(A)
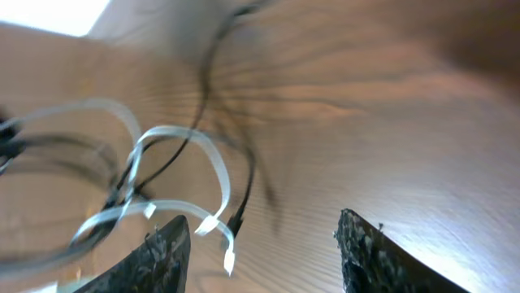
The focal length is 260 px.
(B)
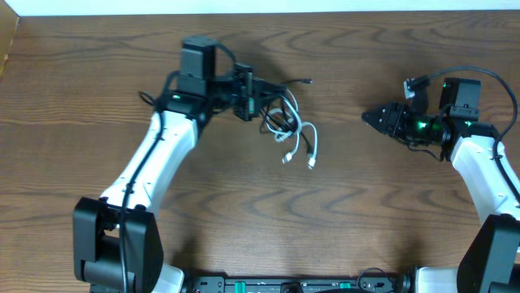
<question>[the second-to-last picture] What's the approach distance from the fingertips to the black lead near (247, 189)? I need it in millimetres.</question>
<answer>177 millimetres.</answer>
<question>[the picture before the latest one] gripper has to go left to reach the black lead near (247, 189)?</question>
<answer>Yes.</answer>
